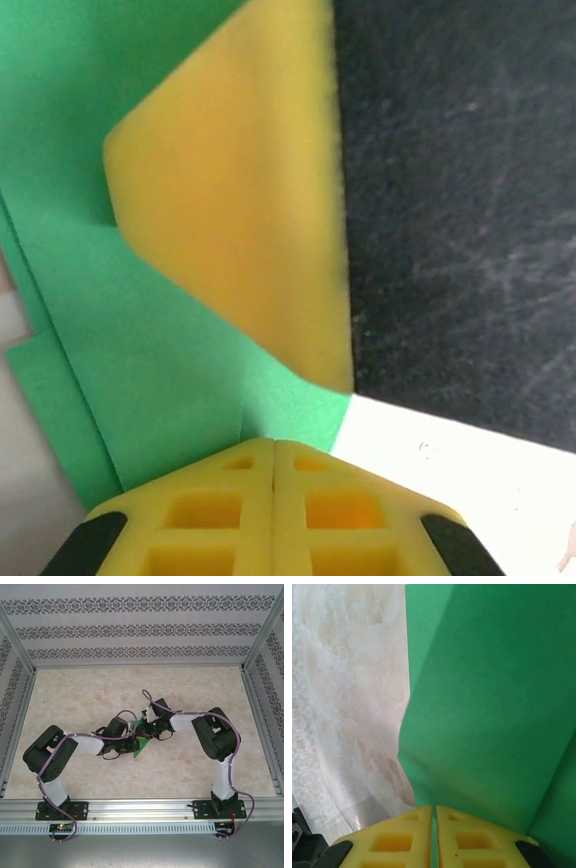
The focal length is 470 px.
The distance separating the scuffed black slab at column 494, row 204 from the fingertips is 7.5 centimetres.
